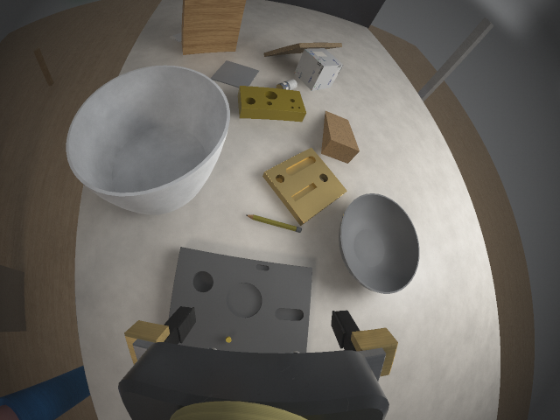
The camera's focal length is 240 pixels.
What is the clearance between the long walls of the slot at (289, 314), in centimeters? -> 1.8
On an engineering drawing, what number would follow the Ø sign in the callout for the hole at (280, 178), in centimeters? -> 1.6
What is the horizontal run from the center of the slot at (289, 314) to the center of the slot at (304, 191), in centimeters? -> 20.9
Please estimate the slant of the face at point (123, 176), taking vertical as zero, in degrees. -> 90
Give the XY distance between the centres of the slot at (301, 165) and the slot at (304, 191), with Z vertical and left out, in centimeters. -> 5.5
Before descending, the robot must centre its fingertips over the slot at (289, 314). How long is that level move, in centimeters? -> 7.9
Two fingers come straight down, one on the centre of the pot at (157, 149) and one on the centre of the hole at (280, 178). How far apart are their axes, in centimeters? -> 21.9
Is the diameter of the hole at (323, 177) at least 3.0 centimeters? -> No
